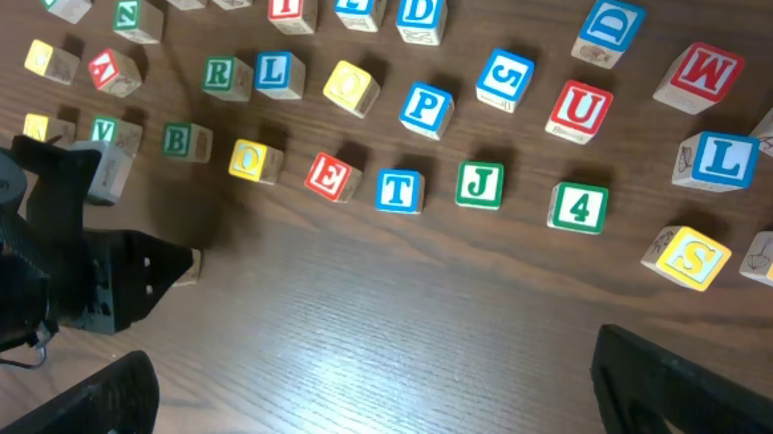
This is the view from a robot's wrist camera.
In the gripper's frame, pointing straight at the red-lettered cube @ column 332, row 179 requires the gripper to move down.
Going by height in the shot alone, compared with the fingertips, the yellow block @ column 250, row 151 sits higher.
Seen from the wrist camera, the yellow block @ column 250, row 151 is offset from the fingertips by 90 mm left.
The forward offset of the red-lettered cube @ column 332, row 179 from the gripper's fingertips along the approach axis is 238 mm.
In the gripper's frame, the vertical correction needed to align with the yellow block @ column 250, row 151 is 26 mm down.
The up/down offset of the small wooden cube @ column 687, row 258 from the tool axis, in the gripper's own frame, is 59 mm down.
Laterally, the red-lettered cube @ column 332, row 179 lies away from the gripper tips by 22 mm left.
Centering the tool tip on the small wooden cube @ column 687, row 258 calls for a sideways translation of 198 mm right.
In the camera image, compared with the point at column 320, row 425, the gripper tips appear higher.
